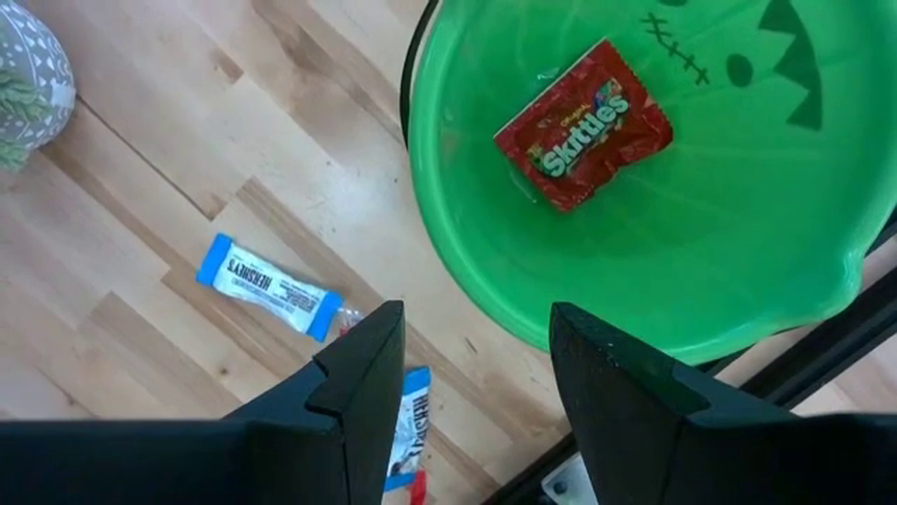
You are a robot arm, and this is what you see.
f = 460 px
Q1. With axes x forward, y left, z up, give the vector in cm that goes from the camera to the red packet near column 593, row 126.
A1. (26.3, -8.5, 7.1)

